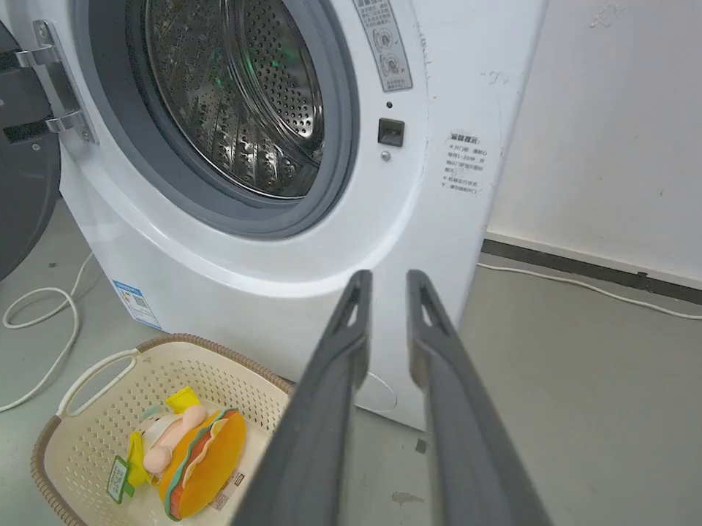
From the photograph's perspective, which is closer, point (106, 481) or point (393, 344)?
point (393, 344)

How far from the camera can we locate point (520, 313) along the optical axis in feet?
2.537

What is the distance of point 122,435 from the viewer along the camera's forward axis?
539mm

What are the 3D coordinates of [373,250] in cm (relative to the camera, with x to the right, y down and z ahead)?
(2.4, -1.4, 38.9)

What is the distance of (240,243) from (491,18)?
37.9cm

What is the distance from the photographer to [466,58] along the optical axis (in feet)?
0.764

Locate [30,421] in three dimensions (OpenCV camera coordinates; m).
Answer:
(-0.539, 0.267, 0.621)

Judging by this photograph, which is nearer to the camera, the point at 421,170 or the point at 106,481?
the point at 421,170

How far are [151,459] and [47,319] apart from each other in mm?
519

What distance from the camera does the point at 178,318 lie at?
64.8cm

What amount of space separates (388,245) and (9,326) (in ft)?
2.901

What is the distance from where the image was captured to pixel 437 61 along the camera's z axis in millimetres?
241

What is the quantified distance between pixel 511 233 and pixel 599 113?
32.2 centimetres

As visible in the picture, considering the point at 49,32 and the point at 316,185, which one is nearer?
the point at 316,185

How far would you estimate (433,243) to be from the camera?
0.330 meters

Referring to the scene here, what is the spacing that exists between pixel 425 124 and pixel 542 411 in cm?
56.1

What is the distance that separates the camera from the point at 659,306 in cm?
75.5

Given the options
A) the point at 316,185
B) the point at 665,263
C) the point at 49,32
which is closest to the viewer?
the point at 316,185

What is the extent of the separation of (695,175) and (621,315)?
1.058ft

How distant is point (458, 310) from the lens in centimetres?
37.0

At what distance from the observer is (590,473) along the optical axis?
1.702 feet

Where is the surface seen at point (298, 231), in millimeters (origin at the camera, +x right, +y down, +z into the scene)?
(-61, -37, 426)

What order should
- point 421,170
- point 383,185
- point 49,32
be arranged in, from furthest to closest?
point 49,32 > point 383,185 > point 421,170
